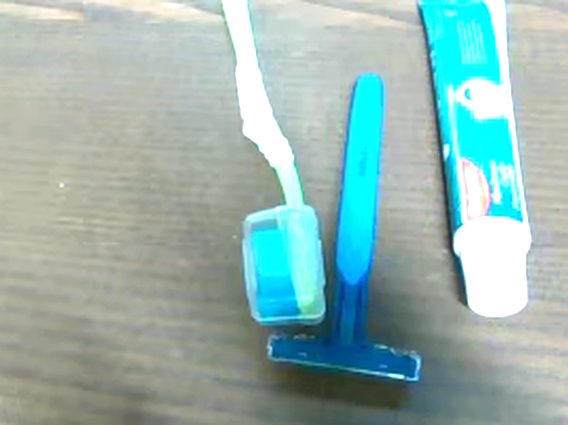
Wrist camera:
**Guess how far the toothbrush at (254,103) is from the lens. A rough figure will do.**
About 26 cm

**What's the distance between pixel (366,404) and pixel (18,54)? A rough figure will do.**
About 19 cm

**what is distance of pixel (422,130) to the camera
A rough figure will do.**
About 25 cm

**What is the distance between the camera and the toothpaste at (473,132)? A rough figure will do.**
About 23 cm

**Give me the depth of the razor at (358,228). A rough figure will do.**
About 22 cm

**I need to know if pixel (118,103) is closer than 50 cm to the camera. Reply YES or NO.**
YES

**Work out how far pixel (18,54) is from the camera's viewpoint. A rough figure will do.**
About 27 cm

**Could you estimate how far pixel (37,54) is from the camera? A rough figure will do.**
About 27 cm

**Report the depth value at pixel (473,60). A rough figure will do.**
About 25 cm

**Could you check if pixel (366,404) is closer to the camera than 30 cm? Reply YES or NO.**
YES

